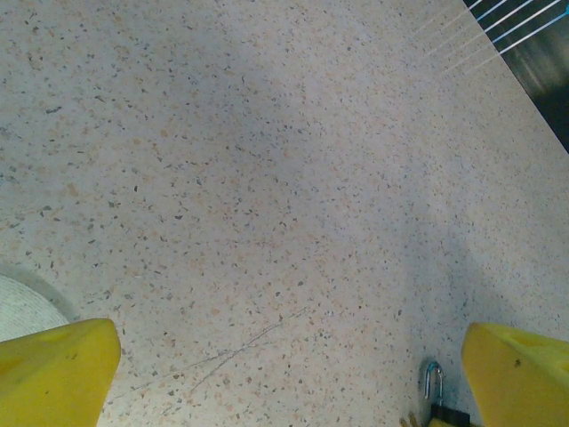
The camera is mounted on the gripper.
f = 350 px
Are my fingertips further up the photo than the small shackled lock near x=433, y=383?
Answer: Yes.
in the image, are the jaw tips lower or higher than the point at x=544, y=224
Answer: Lower.
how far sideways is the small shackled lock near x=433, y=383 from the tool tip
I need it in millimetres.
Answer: right 117
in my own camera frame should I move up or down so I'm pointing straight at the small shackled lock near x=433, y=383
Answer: down
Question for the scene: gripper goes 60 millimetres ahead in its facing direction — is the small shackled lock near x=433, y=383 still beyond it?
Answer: Yes.
